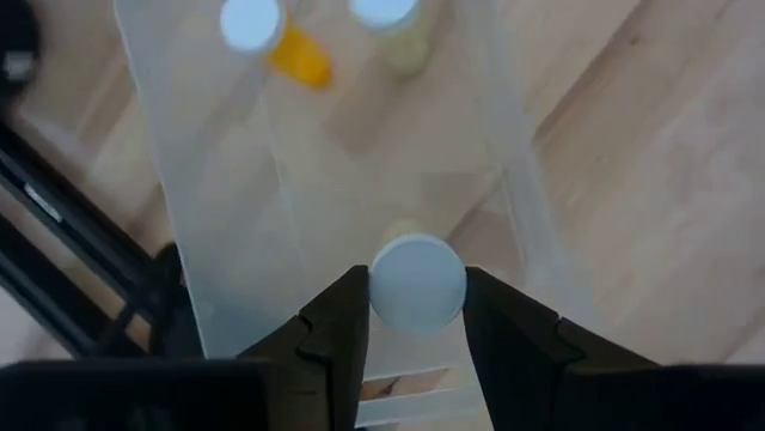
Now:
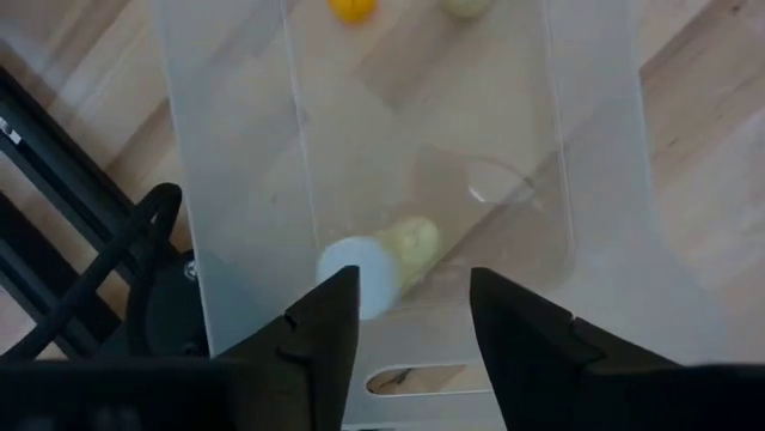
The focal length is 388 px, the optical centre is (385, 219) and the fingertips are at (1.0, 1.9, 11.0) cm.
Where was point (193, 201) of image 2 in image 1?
[185, 250]
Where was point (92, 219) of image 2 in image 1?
[119, 275]
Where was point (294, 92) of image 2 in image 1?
[272, 151]
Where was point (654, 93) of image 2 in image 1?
[576, 118]
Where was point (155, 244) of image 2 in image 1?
[168, 290]
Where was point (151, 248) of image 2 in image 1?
[165, 292]
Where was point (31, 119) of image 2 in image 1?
[63, 195]
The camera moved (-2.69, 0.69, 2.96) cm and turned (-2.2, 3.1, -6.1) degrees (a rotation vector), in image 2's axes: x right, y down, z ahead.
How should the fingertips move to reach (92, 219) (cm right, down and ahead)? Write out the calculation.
Same point in image 1: (119, 275)
Lens distortion: small
Corrected for the turn = (119, 275) rotated by (2.2, -3.1, 6.1) degrees = (84, 231)
Disparity in y = 231 - 219 = 12 px
Pixels from centre = 231 - 219 = 12 px
Depth = (focal length * move down - pixels from centre * move ahead) / disparity = (388 * 0.69 - 12 * 2.96) / 12 = (267.72 - 35.52) / 12 = 232.2 / 12 = 19.3 cm
Right of the camera = (x - centre x) * depth / focal length = (92 - 385) * 19.3 / 388 = -14.6 cm
Down from the camera = (y - centre y) * depth / focal length = (219 - 219) * 19.3 / 388 = 0.0 cm
Offset = (right, down, depth) - fingertips = (-14.6, 0.0, 19.3) - (1.0, 1.9, 11.0) = (-15.6, -1.9, 8.3) cm
Is that point where the fingertips would close? no
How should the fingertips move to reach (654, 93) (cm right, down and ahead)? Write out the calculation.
Same point in image 1: (576, 118)
Lens distortion: small
Corrected for the turn = (576, 118) rotated by (2.2, -3.1, 6.1) degrees = (562, 124)
Disparity in x = 562 - 654 = -92 px
Pixels from centre = 562 - 385 = 177 px
Depth = (focal length * move right - pixels from centre * move ahead) / disparity = (388 * (-2.69) - 177 * 2.96) / (-92) = (-1043.72 - 523.92) / (-92) = -1567.64 / (-92) = 17.0 cm
Right of the camera ~ 12.0 cm
Down from the camera ~ -5.6 cm
Offset = (right, down, depth) - fingertips = (12.0, -5.6, 17.0) - (1.0, 1.9, 11.0) = (11.0, -7.5, 6.0) cm
Is that point where the fingertips would close? no
